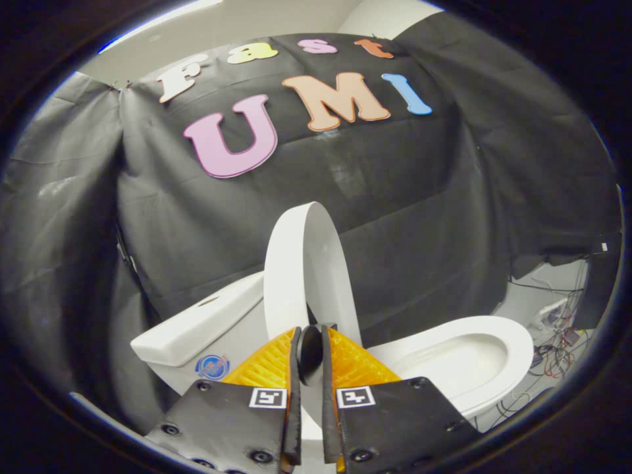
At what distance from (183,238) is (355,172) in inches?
22.89

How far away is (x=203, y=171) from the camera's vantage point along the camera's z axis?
1.897 ft

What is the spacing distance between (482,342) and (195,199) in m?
0.858

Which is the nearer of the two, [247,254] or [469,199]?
[247,254]

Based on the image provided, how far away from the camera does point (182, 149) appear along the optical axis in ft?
1.844

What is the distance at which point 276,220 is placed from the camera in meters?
0.619

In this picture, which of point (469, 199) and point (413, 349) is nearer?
point (413, 349)

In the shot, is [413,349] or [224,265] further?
[224,265]

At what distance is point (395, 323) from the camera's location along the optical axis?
691 mm

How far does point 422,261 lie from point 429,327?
331 mm

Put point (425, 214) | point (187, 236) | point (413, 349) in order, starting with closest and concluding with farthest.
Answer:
point (413, 349)
point (187, 236)
point (425, 214)

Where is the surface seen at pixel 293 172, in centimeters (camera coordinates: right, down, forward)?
(-6.7, -22.1, 61.8)

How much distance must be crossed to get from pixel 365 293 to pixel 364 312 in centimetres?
7.7

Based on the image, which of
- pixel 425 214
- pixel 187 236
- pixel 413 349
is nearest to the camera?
pixel 413 349

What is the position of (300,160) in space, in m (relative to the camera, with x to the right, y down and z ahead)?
(-0.046, -0.268, 0.617)

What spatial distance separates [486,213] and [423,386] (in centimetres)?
104.9

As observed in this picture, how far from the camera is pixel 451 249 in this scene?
73.6 cm

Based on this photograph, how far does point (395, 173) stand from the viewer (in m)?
0.676

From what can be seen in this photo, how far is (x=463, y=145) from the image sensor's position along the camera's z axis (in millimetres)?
755

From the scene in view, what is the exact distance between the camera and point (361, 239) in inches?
26.12

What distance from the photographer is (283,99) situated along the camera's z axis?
57.8cm

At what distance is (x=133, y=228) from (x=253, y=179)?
0.435 m

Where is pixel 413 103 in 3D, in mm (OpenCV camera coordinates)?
(410, -655, 675)
